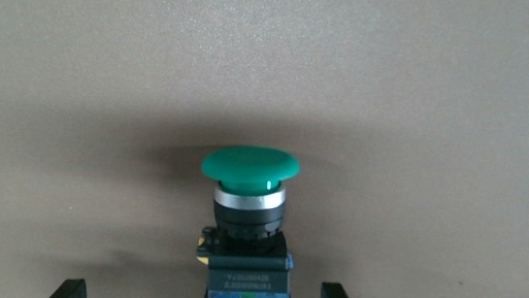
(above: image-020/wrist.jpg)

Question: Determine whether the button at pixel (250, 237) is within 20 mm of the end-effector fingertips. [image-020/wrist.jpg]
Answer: No

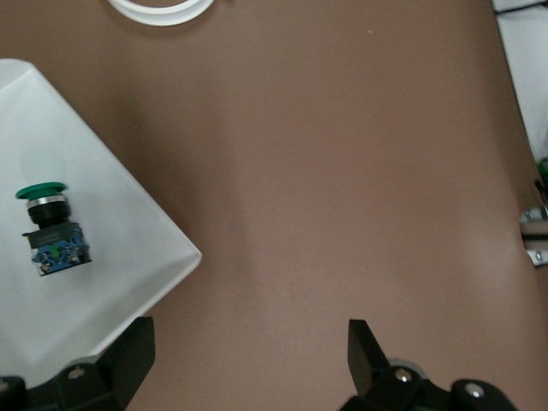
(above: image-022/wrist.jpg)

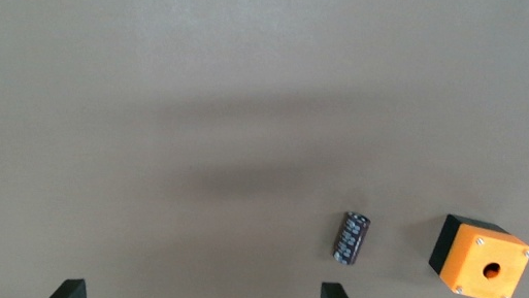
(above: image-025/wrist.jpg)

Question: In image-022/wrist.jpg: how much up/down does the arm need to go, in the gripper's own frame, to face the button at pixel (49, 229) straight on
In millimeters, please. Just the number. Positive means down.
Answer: -24

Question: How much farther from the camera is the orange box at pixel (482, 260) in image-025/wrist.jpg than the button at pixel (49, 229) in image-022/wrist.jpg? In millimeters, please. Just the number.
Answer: 173

